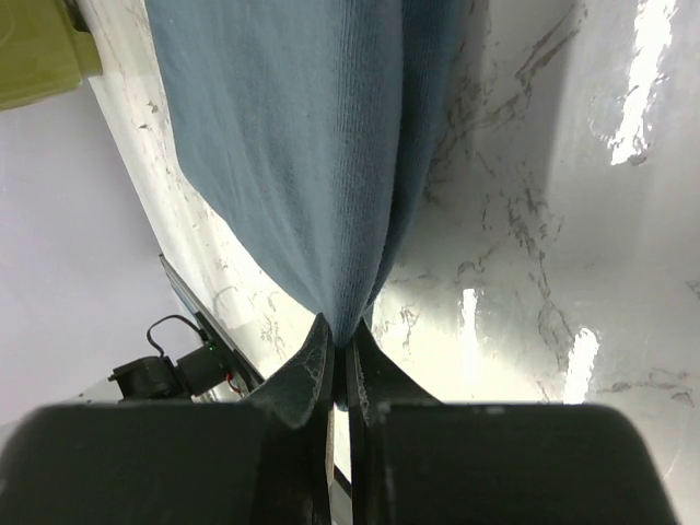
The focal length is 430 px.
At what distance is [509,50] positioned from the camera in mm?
95

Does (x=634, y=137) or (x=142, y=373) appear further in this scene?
(x=142, y=373)

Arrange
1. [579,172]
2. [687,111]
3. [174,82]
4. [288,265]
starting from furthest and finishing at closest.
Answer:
[174,82] → [288,265] → [579,172] → [687,111]

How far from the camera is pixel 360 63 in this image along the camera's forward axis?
0.315ft

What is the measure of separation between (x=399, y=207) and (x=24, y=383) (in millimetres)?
934

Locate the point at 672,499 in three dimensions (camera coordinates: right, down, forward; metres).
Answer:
(0.084, 0.061, 0.110)

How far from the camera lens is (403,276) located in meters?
0.168

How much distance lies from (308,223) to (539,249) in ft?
0.276

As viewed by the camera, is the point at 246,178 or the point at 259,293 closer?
the point at 246,178

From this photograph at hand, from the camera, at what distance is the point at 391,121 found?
0.103 m

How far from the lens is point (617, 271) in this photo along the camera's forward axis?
0.315 feet

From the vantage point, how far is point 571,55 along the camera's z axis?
0.085 m

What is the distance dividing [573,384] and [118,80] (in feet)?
1.659

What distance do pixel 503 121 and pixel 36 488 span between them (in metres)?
0.107

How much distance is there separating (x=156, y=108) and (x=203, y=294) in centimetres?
28.9

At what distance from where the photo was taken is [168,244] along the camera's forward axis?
0.663 metres

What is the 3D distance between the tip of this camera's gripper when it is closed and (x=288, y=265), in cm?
5.5

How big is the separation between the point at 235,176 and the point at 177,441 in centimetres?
19.8

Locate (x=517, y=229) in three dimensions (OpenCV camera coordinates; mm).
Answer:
(45, -9, 114)

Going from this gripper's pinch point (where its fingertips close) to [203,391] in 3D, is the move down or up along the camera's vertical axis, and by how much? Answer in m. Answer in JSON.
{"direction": "down", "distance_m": 0.163}

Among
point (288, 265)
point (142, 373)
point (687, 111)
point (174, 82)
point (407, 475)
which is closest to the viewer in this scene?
point (407, 475)

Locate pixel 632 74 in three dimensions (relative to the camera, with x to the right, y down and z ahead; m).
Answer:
(0.052, -0.035, 0.078)

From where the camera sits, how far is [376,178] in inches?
4.21

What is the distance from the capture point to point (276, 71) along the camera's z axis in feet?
0.505

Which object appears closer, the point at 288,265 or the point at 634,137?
the point at 634,137

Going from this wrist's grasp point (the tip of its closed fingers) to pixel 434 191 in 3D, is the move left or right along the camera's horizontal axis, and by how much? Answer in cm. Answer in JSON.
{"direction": "right", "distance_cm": 2.9}

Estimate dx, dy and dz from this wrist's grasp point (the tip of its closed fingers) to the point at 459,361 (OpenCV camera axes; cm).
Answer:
(4.4, 1.6, 1.3)
